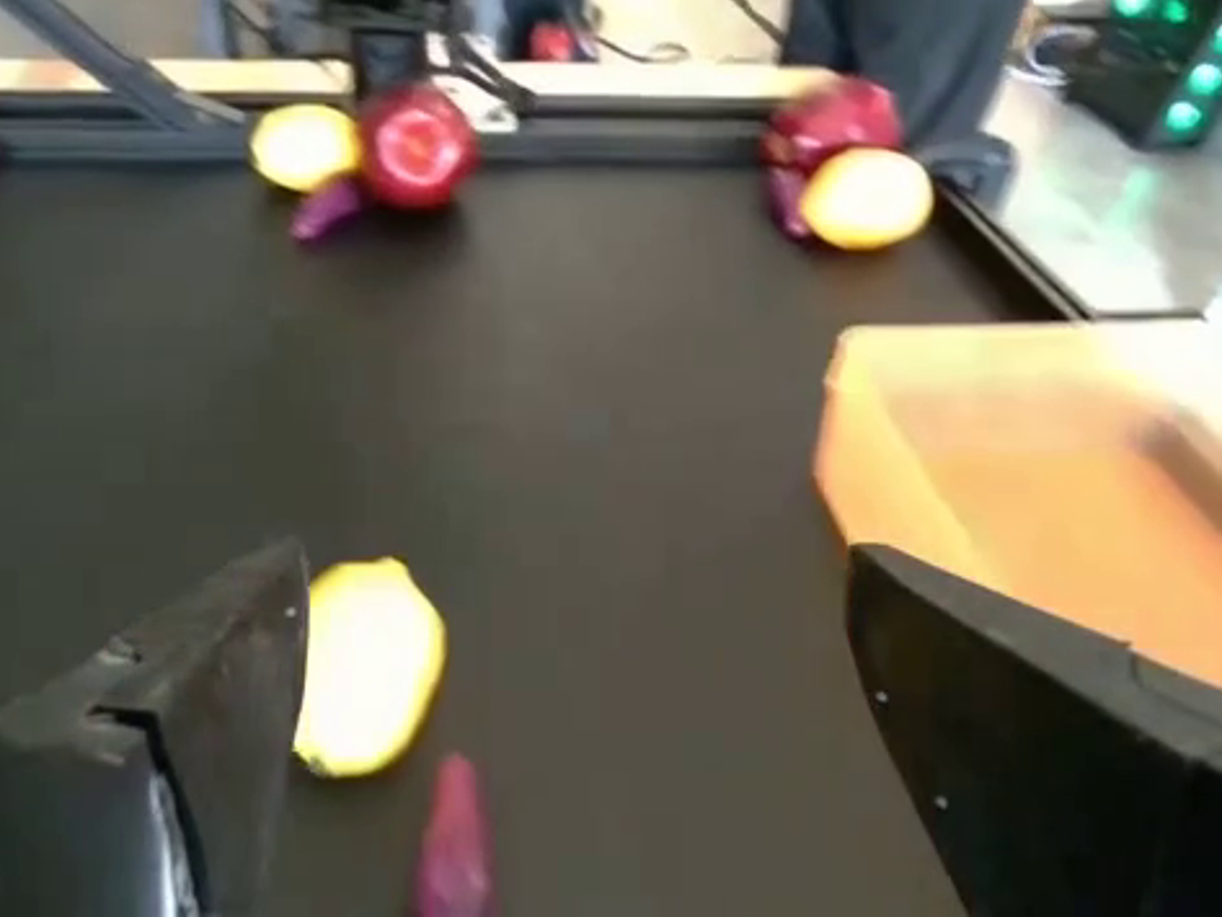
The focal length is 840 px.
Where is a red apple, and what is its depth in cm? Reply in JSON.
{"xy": [417, 127], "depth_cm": 49.9}
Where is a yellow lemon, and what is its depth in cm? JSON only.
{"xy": [306, 143], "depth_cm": 52.4}
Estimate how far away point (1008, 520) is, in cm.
35.3
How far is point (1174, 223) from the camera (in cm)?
262.7
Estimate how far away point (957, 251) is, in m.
0.537
